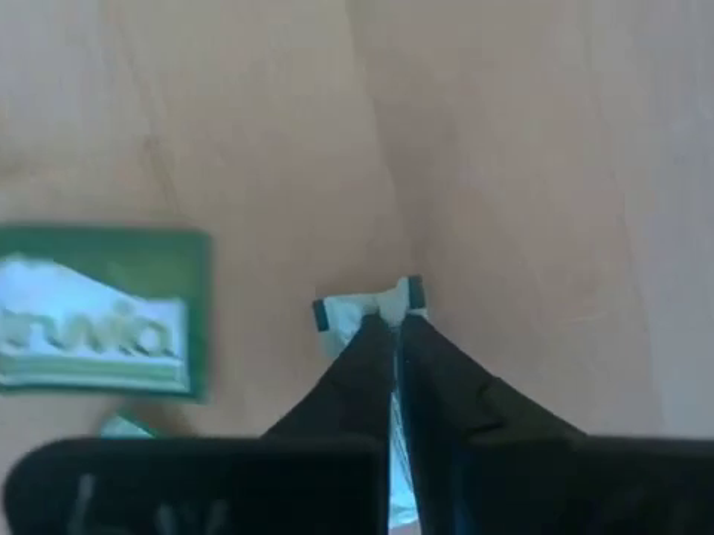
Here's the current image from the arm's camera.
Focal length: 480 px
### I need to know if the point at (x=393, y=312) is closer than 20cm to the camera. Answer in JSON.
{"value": true}

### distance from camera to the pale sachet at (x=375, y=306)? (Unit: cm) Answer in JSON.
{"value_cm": 11.2}

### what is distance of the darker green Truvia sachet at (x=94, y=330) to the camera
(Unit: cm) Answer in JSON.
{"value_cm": 10.9}

